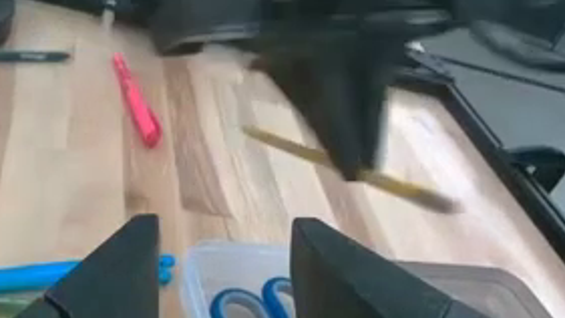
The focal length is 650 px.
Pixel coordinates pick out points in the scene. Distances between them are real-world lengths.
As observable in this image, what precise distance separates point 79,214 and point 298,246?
35.1 cm

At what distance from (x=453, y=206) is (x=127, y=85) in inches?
12.53

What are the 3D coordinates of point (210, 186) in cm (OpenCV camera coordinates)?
(-5.8, 2.1, 51.0)

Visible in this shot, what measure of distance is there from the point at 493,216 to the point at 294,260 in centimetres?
58.0

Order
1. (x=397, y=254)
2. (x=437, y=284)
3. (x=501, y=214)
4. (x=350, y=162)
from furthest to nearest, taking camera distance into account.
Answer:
(x=501, y=214)
(x=397, y=254)
(x=437, y=284)
(x=350, y=162)

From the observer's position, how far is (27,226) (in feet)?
1.306

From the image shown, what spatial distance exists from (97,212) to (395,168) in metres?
0.318

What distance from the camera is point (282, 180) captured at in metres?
0.559

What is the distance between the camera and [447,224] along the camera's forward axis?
0.610 meters

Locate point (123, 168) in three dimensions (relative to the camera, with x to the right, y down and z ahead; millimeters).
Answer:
(-120, 7, 484)

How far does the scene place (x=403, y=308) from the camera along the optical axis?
7.7cm

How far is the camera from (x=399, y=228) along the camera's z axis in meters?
0.572

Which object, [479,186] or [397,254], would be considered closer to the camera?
[397,254]

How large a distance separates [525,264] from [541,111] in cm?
313.8

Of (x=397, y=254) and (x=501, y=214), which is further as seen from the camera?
(x=501, y=214)

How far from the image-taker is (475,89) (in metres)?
3.460

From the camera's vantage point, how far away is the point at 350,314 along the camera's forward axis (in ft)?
0.275

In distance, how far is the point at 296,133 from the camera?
632mm

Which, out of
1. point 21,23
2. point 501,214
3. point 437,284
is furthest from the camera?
point 501,214

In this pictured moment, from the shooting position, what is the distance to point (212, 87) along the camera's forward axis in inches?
25.22

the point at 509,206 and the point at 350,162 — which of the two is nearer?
the point at 350,162

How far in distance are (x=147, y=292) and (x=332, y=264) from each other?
2.5 centimetres

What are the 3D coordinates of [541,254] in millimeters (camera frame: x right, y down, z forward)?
(225, 84, 633)
